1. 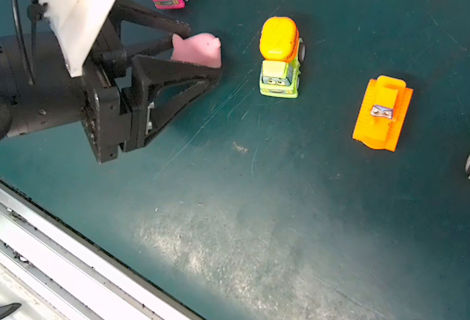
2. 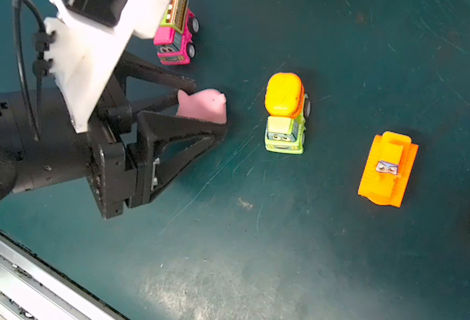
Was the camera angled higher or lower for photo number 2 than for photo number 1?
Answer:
higher
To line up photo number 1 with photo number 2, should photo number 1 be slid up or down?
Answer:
down
